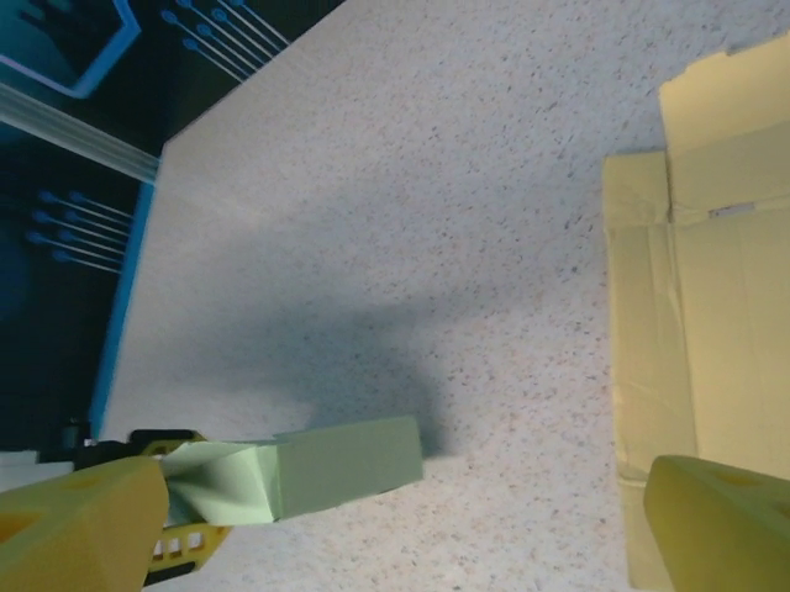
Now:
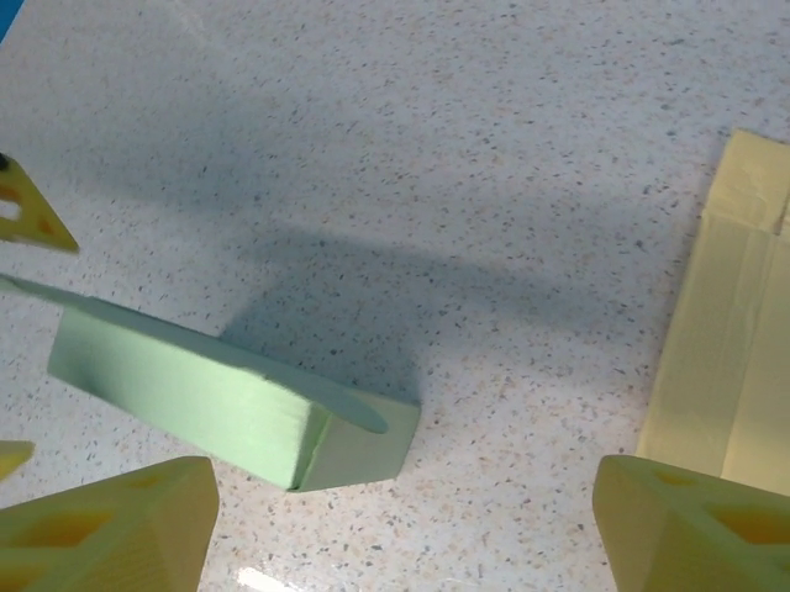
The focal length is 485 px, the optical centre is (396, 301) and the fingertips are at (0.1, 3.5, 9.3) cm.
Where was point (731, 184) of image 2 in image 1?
[618, 199]
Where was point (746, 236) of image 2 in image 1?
[645, 232]
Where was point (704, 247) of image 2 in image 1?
[614, 253]
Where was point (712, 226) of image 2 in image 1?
[615, 235]
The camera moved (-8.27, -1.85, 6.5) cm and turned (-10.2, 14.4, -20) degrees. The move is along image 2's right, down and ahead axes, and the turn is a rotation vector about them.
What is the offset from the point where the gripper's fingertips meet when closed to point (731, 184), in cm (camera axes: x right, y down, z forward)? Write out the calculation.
In image 1: (618, 199)
Lens distortion: small
Corrected for the turn = (618, 199) rotated by (10.2, -14.4, 20) degrees = (525, 179)
Disparity in x = 525 - 731 = -206 px
Pixels from centre = 525 - 396 = 129 px
Depth = (focal length * move right - pixels from centre * move ahead) / disparity = (485 * (-8.27) - 129 * 6.5) / (-206) = (-4010.95 - 838.5) / (-206) = -4849.45 / (-206) = 23.5 cm
Right of the camera ~ 16.4 cm
Down from the camera ~ -5.7 cm
Offset = (right, down, depth) - fingertips = (16.4, -5.7, 23.5) - (0.1, 3.5, 9.3) = (16.3, -9.2, 14.2) cm
Would closing now pinch that exact spot? no
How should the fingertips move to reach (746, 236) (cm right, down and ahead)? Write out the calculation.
In image 1: (645, 232)
Lens distortion: small
Corrected for the turn = (645, 232) rotated by (10.2, -14.4, 20) degrees = (534, 218)
Disparity in x = 534 - 746 = -212 px
Pixels from centre = 534 - 396 = 138 px
Depth = (focal length * move right - pixels from centre * move ahead) / disparity = (485 * (-8.27) - 138 * 6.5) / (-212) = (-4010.95 - 897) / (-212) = -4907.95 / (-212) = 23.2 cm
Right of the camera ~ 17.0 cm
Down from the camera ~ -3.1 cm
Offset = (right, down, depth) - fingertips = (17.0, -3.1, 23.2) - (0.1, 3.5, 9.3) = (16.9, -6.6, 13.9) cm
Would closing now pinch that exact spot? no
